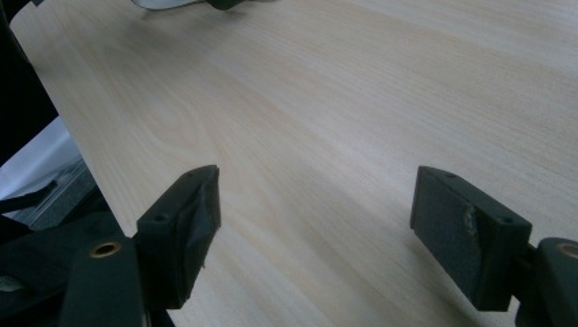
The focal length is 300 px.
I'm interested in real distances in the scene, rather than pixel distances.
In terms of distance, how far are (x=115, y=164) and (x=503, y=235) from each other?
20.8 cm

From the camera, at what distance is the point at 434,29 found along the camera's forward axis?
15.3 centimetres

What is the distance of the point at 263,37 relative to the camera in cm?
19.6

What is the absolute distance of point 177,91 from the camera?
0.666ft

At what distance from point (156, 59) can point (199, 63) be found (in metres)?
0.047

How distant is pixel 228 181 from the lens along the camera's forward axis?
0.158 m

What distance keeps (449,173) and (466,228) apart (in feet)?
0.062

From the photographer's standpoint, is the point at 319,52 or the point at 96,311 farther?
the point at 319,52

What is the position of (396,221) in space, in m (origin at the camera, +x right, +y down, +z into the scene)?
(0.044, 0.024, 0.121)

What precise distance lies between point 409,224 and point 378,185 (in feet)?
0.068

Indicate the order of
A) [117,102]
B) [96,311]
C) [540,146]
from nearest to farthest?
[96,311] < [540,146] < [117,102]

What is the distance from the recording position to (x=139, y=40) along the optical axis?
249mm

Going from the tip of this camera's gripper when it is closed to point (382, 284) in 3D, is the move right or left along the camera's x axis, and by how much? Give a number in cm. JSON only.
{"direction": "right", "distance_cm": 2.7}

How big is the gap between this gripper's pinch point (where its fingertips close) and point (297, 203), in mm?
30

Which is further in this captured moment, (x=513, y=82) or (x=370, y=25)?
(x=370, y=25)

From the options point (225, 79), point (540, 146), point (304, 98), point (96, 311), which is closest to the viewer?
point (96, 311)

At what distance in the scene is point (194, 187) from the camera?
8.1 centimetres

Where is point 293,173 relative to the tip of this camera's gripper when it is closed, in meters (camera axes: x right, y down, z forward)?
(-0.006, -0.001, 0.034)

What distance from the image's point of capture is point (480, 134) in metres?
0.124

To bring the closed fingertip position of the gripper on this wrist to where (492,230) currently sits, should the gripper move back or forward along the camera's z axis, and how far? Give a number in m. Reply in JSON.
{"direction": "back", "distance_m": 0.049}

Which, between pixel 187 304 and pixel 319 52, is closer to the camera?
pixel 187 304

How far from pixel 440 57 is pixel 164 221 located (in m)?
0.145

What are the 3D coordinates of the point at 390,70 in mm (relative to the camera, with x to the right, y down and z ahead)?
(53, -48, 152)

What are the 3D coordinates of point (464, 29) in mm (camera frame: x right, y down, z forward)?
(88, -67, 147)

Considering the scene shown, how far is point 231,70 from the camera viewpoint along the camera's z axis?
0.194 metres

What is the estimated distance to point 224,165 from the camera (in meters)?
0.163

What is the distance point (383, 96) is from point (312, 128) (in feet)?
0.127
